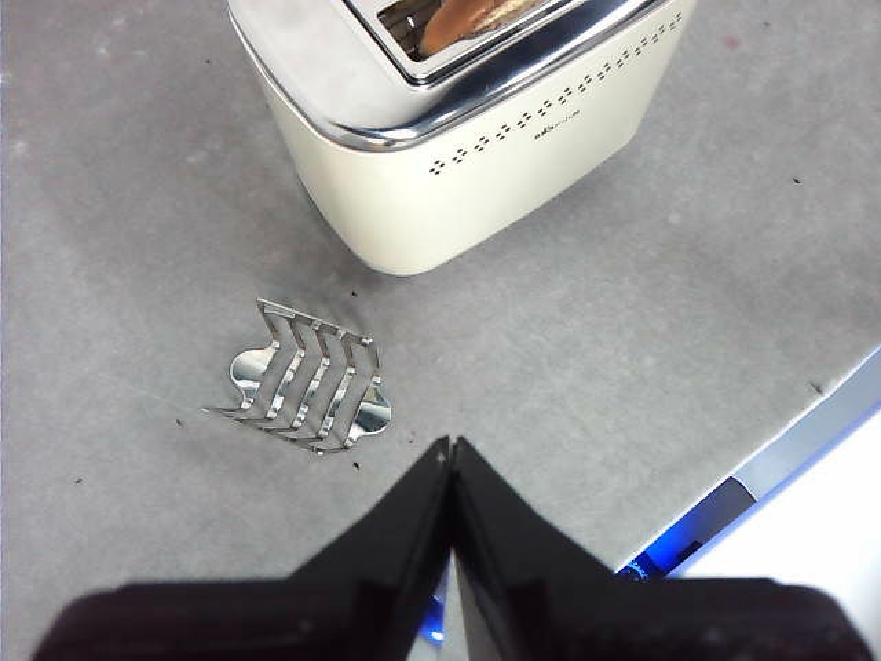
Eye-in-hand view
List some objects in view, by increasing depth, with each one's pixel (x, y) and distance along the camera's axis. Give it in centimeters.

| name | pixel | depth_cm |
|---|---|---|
| cream toaster | [415, 159] | 30.3 |
| metal toast rack | [278, 383] | 43.6 |

